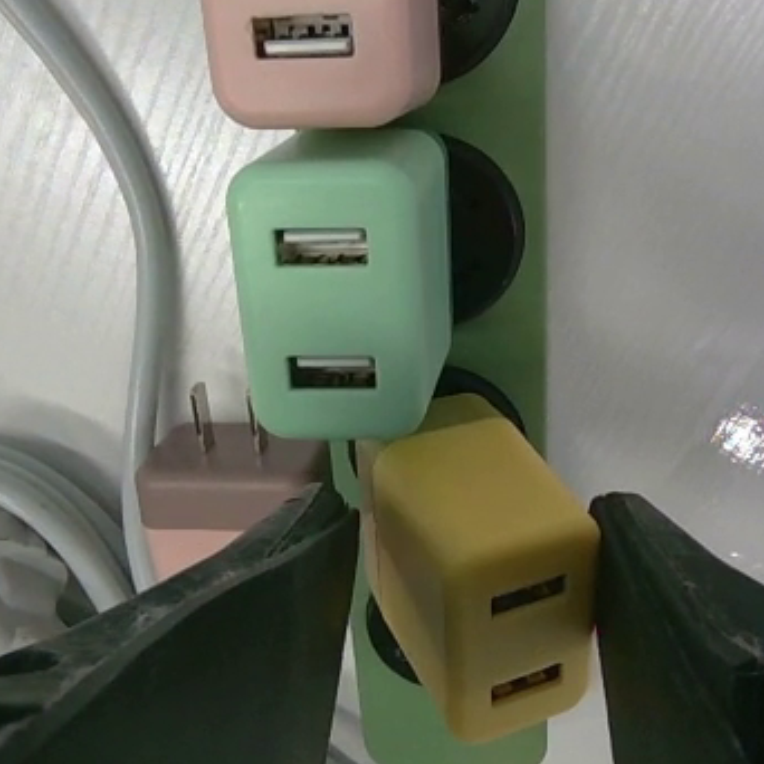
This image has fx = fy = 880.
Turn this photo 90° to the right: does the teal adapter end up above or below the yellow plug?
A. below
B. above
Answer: B
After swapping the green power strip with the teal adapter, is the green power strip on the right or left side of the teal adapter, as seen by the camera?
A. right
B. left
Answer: B
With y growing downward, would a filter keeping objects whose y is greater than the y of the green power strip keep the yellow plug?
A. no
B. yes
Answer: B
